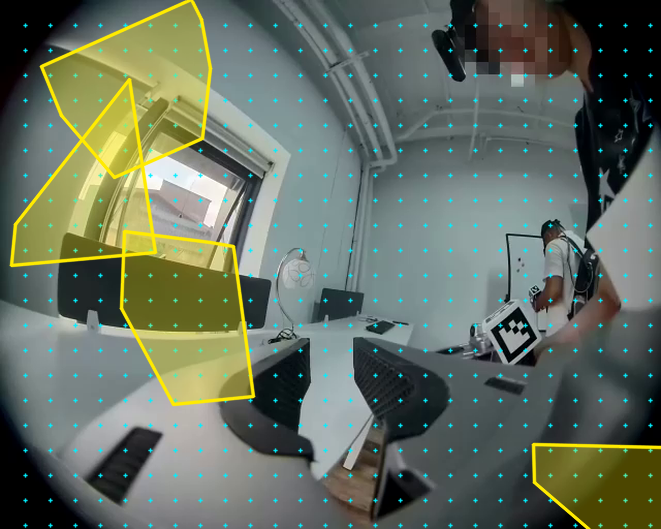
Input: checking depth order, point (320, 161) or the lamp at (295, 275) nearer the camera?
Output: lamp at (295, 275)
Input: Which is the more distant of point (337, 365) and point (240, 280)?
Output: point (240, 280)
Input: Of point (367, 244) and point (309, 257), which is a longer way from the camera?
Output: point (367, 244)
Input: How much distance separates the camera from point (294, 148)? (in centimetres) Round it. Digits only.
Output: 85
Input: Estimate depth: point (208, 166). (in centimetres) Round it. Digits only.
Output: 69
